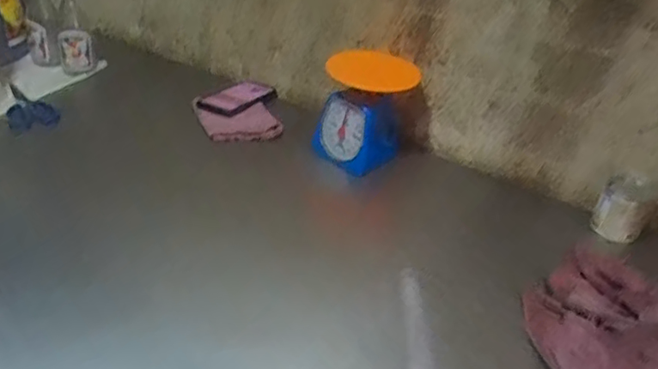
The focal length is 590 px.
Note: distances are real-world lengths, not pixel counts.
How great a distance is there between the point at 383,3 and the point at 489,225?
0.455 m

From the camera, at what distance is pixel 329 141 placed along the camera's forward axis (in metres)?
1.058

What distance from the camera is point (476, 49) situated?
100.1 cm

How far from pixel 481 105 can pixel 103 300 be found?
694 mm

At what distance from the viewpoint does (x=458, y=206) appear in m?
1.134

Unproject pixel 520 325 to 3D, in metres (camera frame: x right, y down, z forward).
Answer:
(0.240, 0.177, 0.739)

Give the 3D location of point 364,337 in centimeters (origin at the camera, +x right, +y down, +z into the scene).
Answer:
(4.3, 18.7, 71.8)

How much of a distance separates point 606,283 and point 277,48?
0.751 meters

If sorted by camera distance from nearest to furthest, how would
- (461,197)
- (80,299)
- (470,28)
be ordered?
1. (80,299)
2. (470,28)
3. (461,197)

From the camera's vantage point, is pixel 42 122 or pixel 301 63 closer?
pixel 42 122

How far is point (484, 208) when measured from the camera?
1099mm

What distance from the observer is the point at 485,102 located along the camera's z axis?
103.9 cm

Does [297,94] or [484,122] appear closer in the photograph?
[484,122]

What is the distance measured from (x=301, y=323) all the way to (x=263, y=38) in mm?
686

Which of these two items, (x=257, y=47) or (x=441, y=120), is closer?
(x=441, y=120)

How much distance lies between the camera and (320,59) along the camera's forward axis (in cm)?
113.8

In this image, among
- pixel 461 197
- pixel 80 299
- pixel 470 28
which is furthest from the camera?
pixel 461 197

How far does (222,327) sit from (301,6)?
66.7cm

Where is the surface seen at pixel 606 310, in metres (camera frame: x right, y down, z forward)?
(0.352, 0.159, 0.746)

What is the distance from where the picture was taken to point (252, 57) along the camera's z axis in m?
1.249

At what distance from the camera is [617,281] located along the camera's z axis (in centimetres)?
79.6

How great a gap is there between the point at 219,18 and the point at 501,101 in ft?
2.034

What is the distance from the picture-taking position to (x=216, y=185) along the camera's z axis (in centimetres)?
115.5
